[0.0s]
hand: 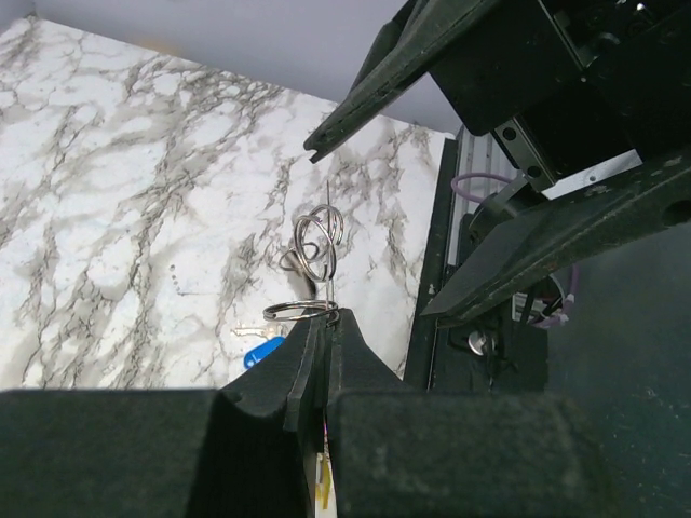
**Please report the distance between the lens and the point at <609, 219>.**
About 12.8 centimeters.

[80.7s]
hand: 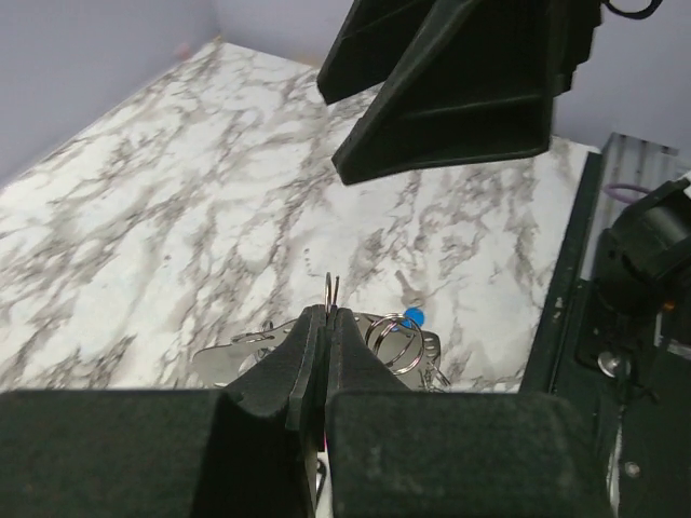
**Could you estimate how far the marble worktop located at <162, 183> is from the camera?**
About 58.5 centimeters.

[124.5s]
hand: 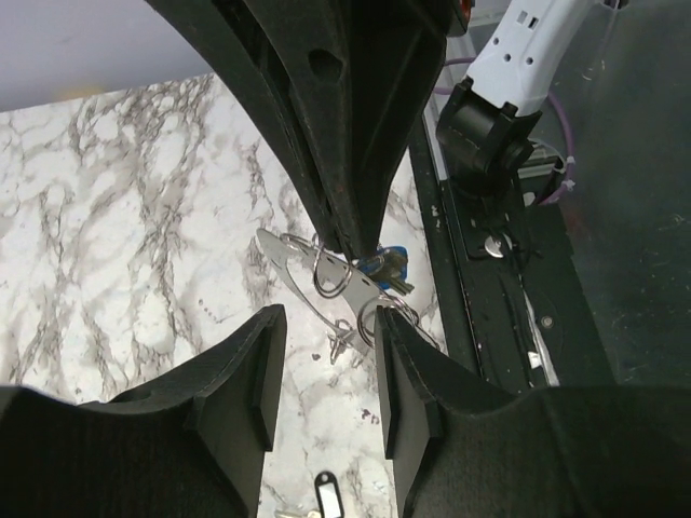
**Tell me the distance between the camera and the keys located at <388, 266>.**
About 17.2 centimeters.

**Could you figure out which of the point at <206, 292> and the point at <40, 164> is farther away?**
The point at <40, 164>.

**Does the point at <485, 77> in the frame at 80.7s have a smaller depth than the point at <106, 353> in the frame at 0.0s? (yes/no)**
Yes.

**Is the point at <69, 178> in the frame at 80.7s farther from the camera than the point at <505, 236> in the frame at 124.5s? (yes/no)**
Yes.

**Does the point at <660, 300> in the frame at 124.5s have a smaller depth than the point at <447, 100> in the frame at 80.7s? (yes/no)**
No.

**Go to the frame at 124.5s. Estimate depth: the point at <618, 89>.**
About 54.3 centimeters.

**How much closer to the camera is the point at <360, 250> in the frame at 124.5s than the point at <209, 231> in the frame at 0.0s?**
34.4 centimeters.

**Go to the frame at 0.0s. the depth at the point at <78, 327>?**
About 41.3 centimeters.

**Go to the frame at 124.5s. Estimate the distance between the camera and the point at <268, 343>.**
About 12.5 centimeters.

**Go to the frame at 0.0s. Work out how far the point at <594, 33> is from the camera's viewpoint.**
About 14.2 centimeters.

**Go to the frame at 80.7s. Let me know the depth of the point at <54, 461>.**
About 3.1 centimeters.

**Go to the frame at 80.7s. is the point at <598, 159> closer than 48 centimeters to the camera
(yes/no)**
No.

